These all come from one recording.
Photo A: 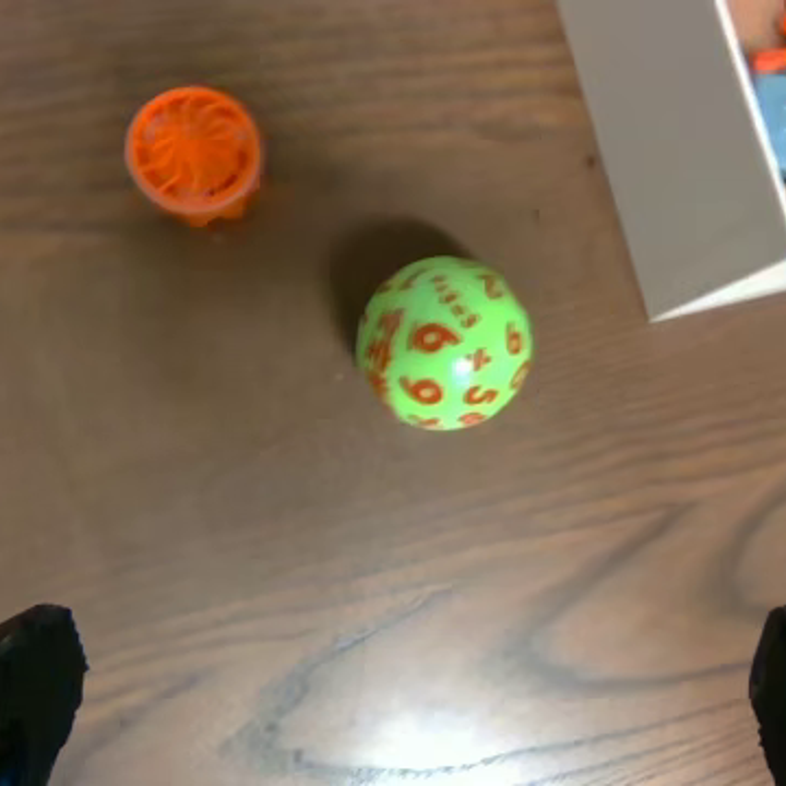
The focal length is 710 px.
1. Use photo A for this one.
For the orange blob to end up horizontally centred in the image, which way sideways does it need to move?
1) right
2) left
1) right
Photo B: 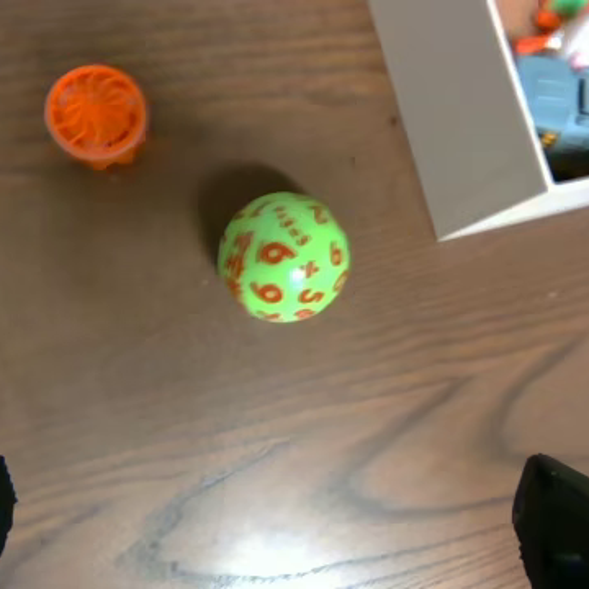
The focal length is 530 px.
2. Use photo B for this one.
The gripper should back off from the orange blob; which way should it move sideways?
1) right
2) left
1) right
